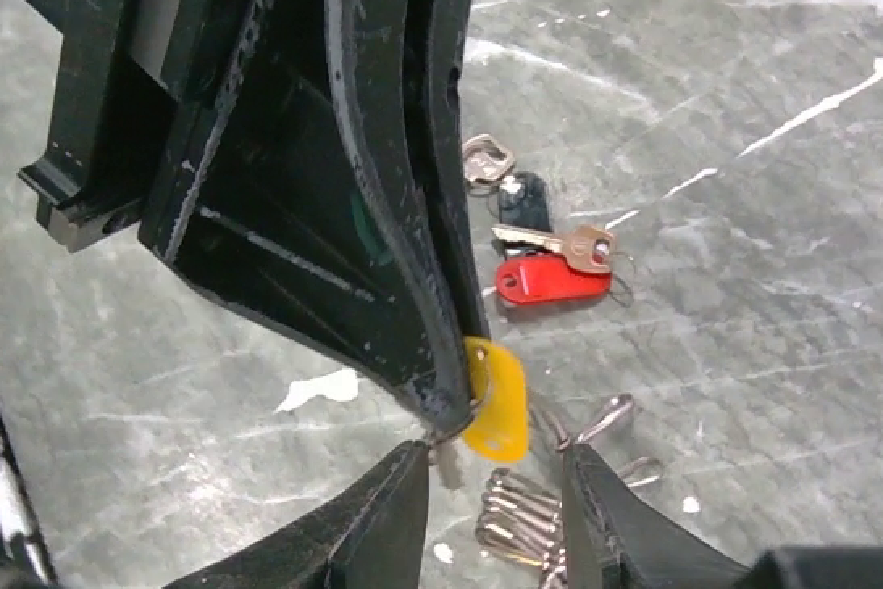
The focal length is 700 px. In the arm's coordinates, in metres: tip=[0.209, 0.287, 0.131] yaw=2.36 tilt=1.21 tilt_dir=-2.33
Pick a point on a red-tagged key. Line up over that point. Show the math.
Red-tagged key: pixel (536, 279)
Spot straight below the gripper: (525, 528)
Gap right in the image ≈ 0.005 m
Gap up in the image ≈ 0.098 m
Image right, in the arm's axes = (cos(yaw), sin(yaw)) = (cos(2.36), sin(2.36)) = (-0.710, 0.704)
Image up, in the arm's axes = (-sin(yaw), cos(yaw)) = (-0.704, -0.710)
Move = gap right × image right + gap up × image up = 0.005 × (-0.710, 0.704) + 0.098 × (-0.704, -0.710) = (-0.073, -0.066) m
Target = tip + move = (0.209, 0.287) + (-0.073, -0.066) = (0.136, 0.221) m
Distance to move = √((-0.073)² + (-0.066)²) = 0.098 m
Lined up to begin with (within 0.02 m)? 0.098 ≥ 0.02, so no
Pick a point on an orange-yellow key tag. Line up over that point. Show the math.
Orange-yellow key tag: pixel (497, 430)
Spot straight below the gripper: (525, 528)
Gap right in the image ≈ -0.003 m
Gap up in the image ≈ 0.014 m
Image right, in the arm's axes = (cos(yaw), sin(yaw)) = (cos(2.36), sin(2.36)) = (-0.710, 0.704)
Image up, in the arm's axes = (-sin(yaw), cos(yaw)) = (-0.704, -0.710)
Move = gap right × image right + gap up × image up = -0.003 × (-0.710, 0.704) + 0.014 × (-0.704, -0.710) = (-0.008, -0.012) m
Target = tip + move = (0.209, 0.287) + (-0.008, -0.012) = (0.201, 0.275) m
Distance to move = √((-0.008)² + (-0.012)²) = 0.014 m
Lined up to begin with (within 0.02 m)? 0.014 < 0.02, so yes
